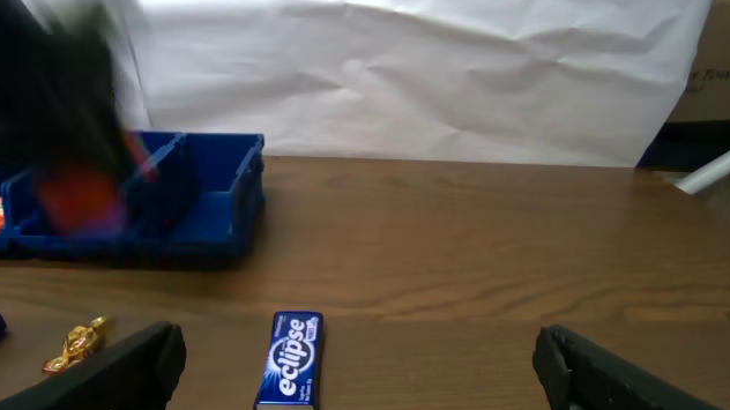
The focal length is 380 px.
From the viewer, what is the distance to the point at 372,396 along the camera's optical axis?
0.260 meters

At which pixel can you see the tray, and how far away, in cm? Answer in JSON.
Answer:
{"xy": [215, 217], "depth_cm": 43.8}

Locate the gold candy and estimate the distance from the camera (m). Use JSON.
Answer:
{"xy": [75, 342], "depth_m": 0.271}

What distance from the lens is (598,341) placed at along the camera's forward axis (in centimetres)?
31.6

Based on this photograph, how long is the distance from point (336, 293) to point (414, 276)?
0.080 m

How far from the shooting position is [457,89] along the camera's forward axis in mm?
562

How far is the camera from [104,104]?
0.207 metres

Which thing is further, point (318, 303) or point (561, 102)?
point (561, 102)

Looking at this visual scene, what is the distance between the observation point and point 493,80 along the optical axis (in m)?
0.557

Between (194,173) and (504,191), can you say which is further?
(504,191)

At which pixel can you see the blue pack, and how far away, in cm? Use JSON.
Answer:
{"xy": [289, 358], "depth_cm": 25.5}

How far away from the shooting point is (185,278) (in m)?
0.352

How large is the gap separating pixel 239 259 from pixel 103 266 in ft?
0.416

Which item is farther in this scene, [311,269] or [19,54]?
[311,269]

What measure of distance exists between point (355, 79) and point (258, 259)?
0.302 metres

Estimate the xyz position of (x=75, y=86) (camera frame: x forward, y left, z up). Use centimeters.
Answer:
(18.4, 14.2, 5.8)

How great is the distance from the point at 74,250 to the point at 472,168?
1.730 feet

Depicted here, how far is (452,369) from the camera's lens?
284 millimetres

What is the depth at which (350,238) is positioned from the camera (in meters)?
0.425

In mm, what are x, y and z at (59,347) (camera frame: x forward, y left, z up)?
(279, 230, -107)
